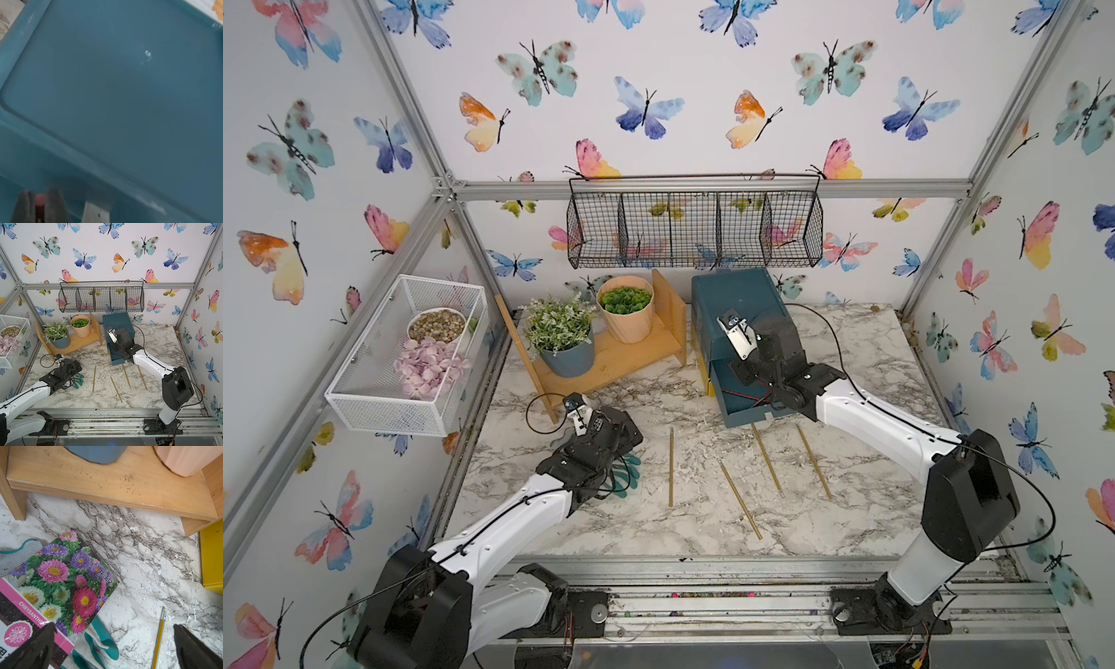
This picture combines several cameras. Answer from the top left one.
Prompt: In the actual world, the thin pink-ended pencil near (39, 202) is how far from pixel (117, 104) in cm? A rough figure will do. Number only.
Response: 7

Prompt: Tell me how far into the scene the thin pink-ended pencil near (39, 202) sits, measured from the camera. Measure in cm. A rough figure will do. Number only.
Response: 9

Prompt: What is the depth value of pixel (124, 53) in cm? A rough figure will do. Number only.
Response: 16

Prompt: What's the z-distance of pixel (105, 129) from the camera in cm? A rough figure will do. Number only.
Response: 13

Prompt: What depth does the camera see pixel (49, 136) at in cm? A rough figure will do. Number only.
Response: 10

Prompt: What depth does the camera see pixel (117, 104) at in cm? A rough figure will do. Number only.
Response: 14

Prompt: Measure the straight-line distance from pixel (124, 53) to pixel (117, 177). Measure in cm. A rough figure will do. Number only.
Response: 8

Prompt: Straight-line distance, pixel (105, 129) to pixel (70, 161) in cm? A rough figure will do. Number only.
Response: 3

